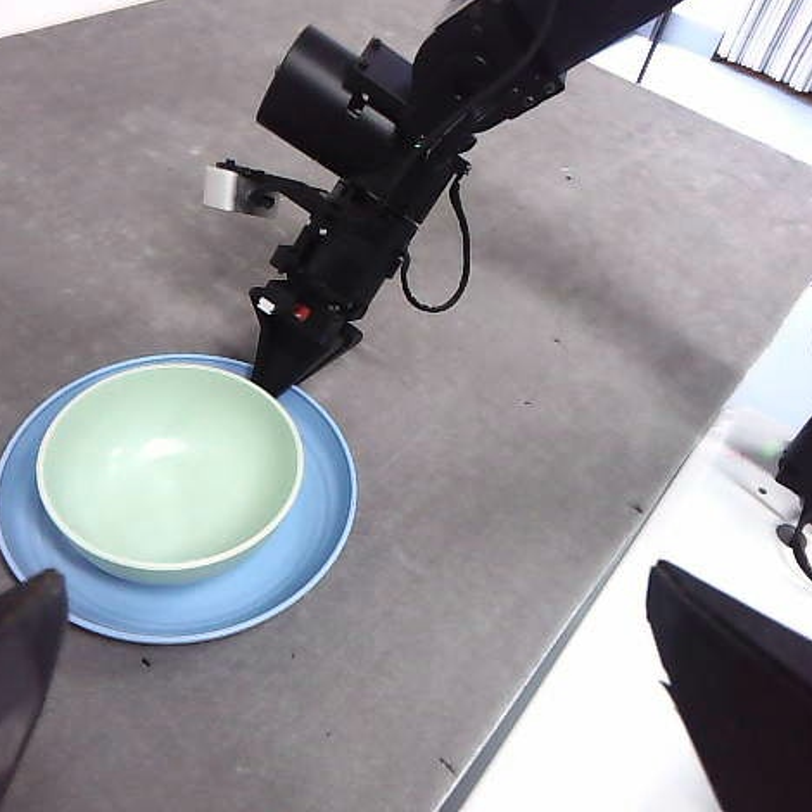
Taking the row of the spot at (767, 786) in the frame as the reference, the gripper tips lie above it.
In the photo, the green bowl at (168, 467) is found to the left of the gripper.
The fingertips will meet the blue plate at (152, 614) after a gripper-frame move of 11.0 centimeters to the left, 18.0 centimeters down and 24.2 centimeters forward.
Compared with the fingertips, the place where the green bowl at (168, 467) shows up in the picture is higher.
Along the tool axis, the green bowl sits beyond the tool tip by 32.9 centimeters.
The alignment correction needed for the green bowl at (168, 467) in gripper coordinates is 11.8 centimeters to the left and 13.6 centimeters down.
